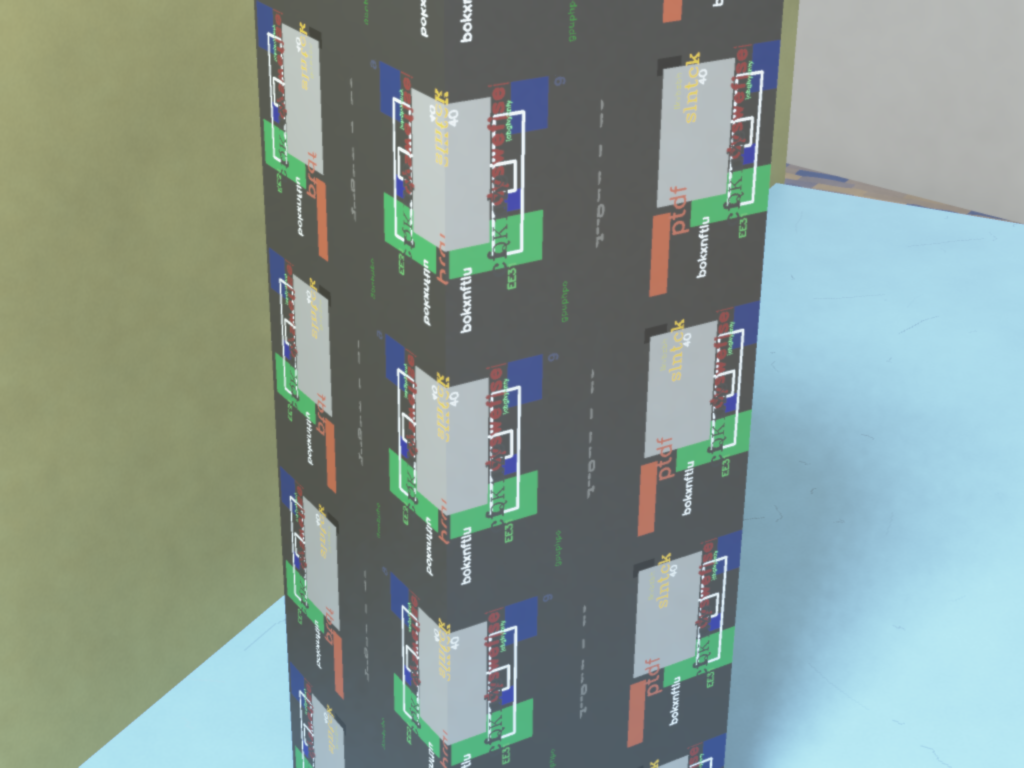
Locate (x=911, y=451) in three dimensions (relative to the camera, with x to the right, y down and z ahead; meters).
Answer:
(0.129, 0.022, 0.567)

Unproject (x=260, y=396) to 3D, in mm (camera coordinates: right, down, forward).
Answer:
(-65, 3, 453)

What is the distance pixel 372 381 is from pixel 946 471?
281mm

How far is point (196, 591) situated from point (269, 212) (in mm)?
131

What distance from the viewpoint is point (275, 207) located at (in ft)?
1.147

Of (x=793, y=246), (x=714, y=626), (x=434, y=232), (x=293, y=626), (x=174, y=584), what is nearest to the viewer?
(x=434, y=232)

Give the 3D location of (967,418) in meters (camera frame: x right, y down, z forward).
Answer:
(0.153, 0.012, 0.590)

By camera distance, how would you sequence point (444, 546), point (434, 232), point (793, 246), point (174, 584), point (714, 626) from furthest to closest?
point (793, 246) > point (174, 584) > point (714, 626) > point (444, 546) > point (434, 232)

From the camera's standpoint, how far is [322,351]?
1.133 feet

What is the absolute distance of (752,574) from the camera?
19.60 inches

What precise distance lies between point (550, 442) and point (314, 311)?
0.188 feet

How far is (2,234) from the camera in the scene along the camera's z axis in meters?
0.355

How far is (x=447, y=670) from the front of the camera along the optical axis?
32.8cm

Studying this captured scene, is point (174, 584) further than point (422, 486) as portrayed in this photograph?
Yes

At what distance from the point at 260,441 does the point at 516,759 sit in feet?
0.467

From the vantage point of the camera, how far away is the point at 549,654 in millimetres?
340

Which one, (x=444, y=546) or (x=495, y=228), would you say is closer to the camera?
(x=495, y=228)

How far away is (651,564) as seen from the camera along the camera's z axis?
13.62 inches

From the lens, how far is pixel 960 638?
470mm

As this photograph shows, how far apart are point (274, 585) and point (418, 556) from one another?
6.33 inches

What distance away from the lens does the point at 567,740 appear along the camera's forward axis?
352 mm

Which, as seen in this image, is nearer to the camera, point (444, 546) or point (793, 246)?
point (444, 546)

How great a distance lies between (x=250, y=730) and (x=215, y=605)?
3.9 centimetres
